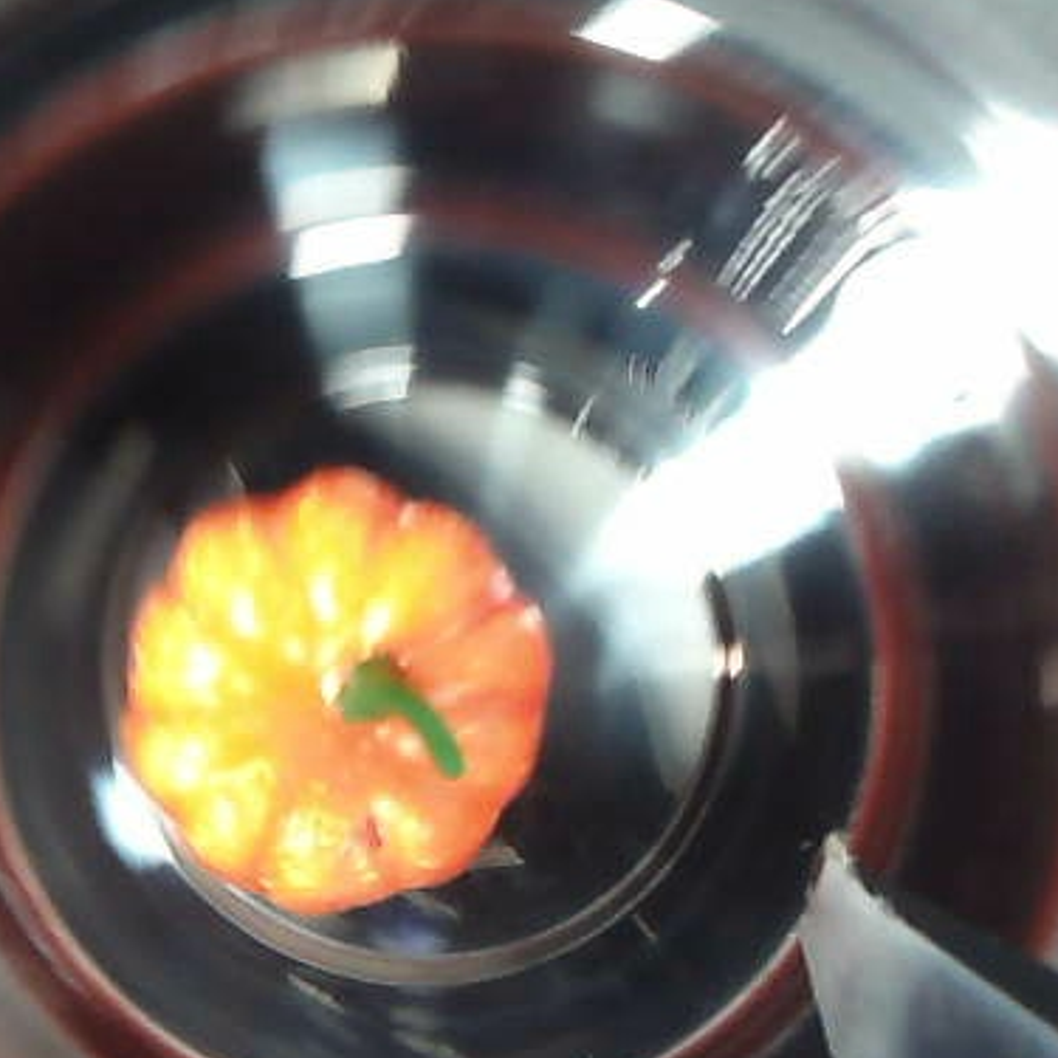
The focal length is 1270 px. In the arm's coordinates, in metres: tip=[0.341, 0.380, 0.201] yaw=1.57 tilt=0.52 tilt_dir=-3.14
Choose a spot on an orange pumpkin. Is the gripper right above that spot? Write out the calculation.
Orange pumpkin: pixel (331, 689)
Spot straight below the gripper: (362, 864)
Offset right in the image ≈ -0.005 m
Offset up in the image ≈ 0.028 m
Image right, in the arm's axes = (cos(yaw), sin(yaw)) = (cos(1.57), sin(1.57)) = (0.001, 1.000)
Image up, in the arm's axes = (-sin(yaw), cos(yaw)) = (-1.000, 0.001)
Move = offset right × image right + offset up × image up = -0.005 × (0.001, 1.000) + 0.028 × (-1.000, 0.001) = (-0.028, -0.005) m
New position = tip + move = (0.341, 0.380) + (-0.028, -0.005) = (0.313, 0.375) m
Length of the move = √((-0.028)² + (-0.005)²) = 0.028 m
Lined up (within 0.02 m)? 0.028 ≥ 0.02, so no
